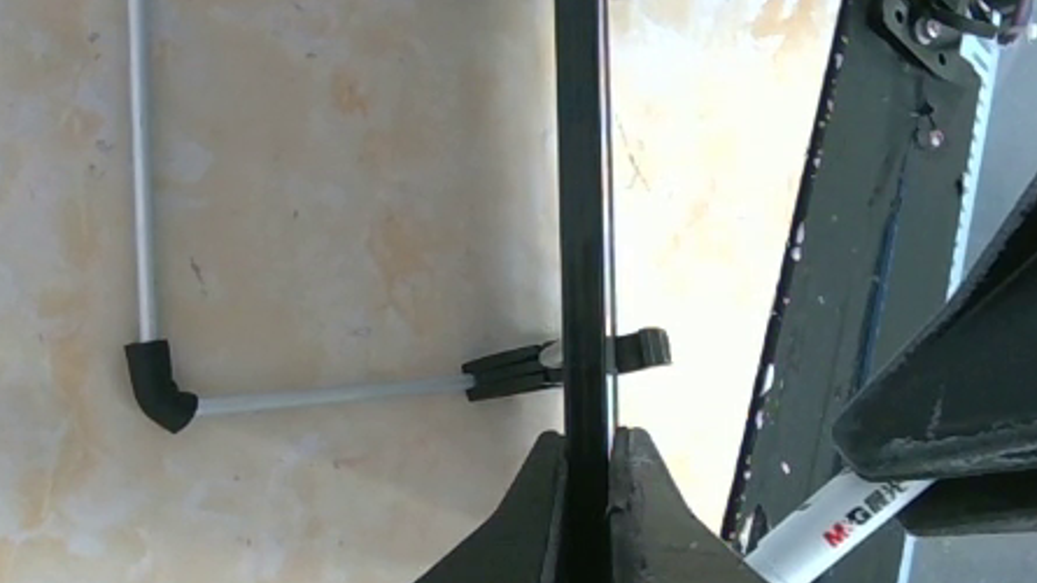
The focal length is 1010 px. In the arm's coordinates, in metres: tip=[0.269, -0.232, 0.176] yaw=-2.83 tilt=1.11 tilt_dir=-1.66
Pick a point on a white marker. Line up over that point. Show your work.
White marker: pixel (835, 521)
Spot straight below the gripper: (225, 442)
Error right in the image ≈ 0.035 m
Error up in the image ≈ -0.010 m
Image right, in the arm's axes = (cos(yaw), sin(yaw)) = (cos(-2.83), sin(-2.83)) = (-0.952, -0.307)
Image up, in the arm's axes = (-sin(yaw), cos(yaw)) = (0.307, -0.952)
Move = error right × image right + error up × image up = 0.035 × (-0.952, -0.307) + (-0.010) × (0.307, -0.952) = (-0.036, -0.001) m
Goal = tip + move = (0.269, -0.232) + (-0.036, -0.001) = (0.233, -0.233) m
Length of the move = √((-0.036)² + (-0.001)²) = 0.036 m
Already lined up (within 0.02 m)? 0.036 ≥ 0.02, so no
